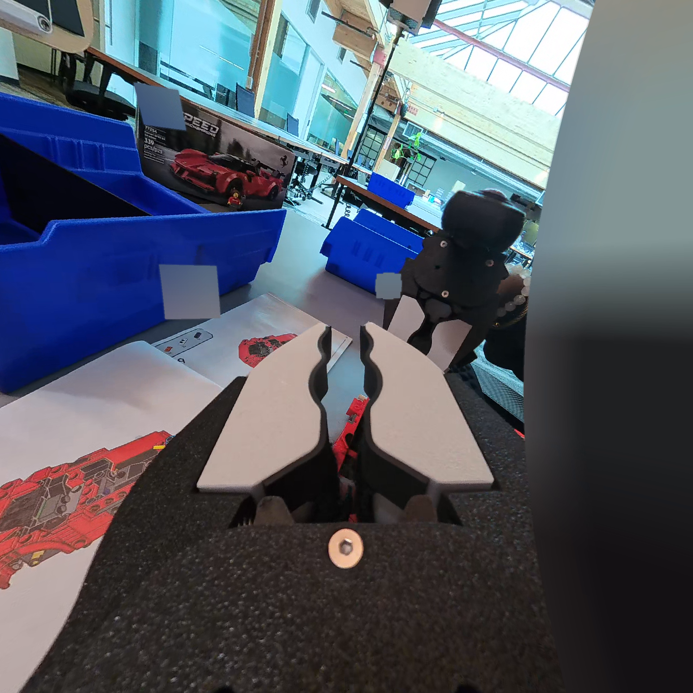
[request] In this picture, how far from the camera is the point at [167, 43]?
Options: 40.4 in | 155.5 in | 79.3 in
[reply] 155.5 in
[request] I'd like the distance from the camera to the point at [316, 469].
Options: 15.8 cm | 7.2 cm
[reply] 7.2 cm
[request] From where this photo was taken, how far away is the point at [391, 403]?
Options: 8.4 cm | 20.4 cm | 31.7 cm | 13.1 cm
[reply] 8.4 cm
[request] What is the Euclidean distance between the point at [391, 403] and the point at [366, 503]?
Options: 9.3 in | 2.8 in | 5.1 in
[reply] 5.1 in
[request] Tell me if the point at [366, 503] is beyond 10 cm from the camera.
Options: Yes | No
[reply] Yes
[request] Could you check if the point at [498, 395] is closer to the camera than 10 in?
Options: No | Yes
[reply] No
